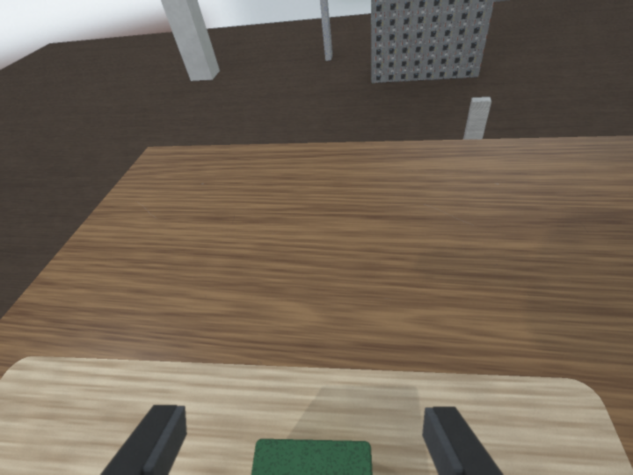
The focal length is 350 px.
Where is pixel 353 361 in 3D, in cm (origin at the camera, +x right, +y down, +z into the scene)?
(2.5, 8.4, 23.7)

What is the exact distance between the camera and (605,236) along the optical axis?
28.2 centimetres

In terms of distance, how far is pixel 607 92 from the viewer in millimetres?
2165

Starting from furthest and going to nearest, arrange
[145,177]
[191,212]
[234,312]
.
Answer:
[145,177] > [191,212] > [234,312]

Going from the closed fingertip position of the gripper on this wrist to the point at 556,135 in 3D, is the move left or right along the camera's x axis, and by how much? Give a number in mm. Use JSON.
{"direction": "right", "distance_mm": 1328}

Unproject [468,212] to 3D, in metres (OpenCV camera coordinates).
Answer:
(0.139, -0.023, 0.319)

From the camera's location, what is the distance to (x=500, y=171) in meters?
0.353

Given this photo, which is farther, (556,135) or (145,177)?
(556,135)

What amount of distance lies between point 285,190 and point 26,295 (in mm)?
257

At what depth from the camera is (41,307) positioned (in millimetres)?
303

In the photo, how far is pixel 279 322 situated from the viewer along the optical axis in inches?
10.42

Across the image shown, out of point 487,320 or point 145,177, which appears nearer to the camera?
point 487,320

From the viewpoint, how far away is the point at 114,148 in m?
2.450

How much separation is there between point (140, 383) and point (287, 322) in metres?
0.110

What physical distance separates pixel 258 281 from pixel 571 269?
0.800ft

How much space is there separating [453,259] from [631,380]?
0.127 meters

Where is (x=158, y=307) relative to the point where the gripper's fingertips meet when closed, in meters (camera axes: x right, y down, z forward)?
(-0.127, 0.004, 0.186)

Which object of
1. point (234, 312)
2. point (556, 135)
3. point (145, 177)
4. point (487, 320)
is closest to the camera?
point (487, 320)

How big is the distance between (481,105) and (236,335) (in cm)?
169.8

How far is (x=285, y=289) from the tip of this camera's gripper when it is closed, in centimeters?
18.4

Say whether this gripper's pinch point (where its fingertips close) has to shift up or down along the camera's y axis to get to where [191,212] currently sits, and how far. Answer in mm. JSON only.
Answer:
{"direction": "up", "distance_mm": 80}

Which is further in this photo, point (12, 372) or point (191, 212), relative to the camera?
point (191, 212)

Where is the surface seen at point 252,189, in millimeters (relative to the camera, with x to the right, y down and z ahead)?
(-70, -52, 382)

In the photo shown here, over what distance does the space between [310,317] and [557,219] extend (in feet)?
0.749

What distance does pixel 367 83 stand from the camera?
8.765 feet

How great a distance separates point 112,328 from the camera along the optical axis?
279 millimetres

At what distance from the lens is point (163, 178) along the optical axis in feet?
1.376
